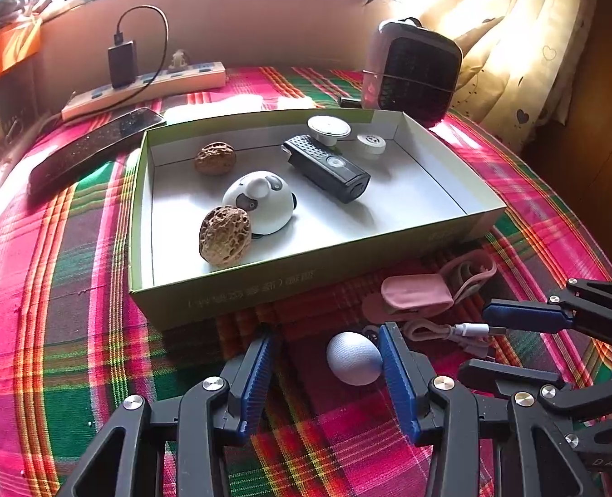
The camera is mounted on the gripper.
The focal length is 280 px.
How far away from the viewer does the point at 289,392 sit? -> 4.4 inches
How far away from the viewer does the point at 264,376 sit? -> 3.6 inches
How far away from the viewer does the point at 412,242 sit? -> 5.7 inches
How far away from the viewer does the point at 337,282 sit? -> 5.9 inches
How far away from the viewer does the point at 326,58 sit? -> 19.6 inches
